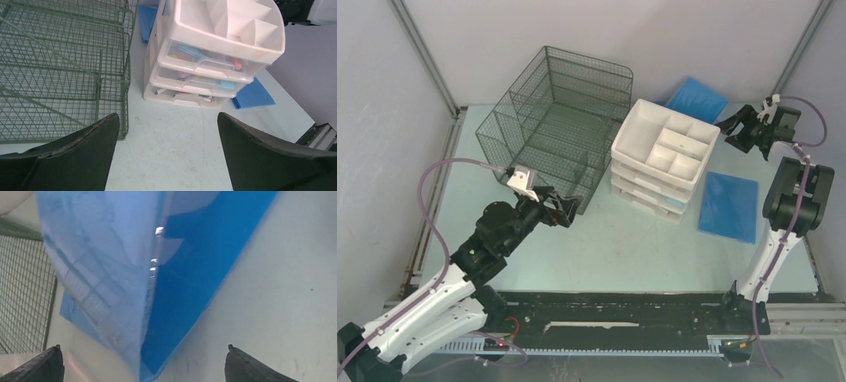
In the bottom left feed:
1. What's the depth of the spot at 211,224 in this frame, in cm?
25.8 centimetres
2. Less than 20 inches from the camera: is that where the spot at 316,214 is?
yes
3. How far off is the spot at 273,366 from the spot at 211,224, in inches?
4.6 inches
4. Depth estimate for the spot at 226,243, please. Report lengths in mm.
248 millimetres
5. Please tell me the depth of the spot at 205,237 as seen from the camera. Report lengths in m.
0.261 metres
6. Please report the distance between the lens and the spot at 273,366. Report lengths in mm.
215 millimetres
